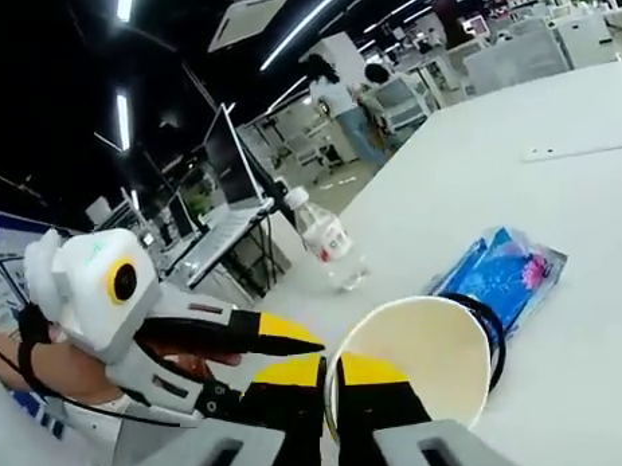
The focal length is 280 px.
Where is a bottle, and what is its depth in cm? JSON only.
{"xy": [319, 227], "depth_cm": 39.7}
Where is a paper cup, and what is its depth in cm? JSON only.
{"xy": [430, 336], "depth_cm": 11.0}
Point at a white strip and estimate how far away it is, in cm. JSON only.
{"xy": [304, 23], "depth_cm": 387.1}
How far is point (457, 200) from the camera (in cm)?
46.4
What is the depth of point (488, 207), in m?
0.392
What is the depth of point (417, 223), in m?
0.487
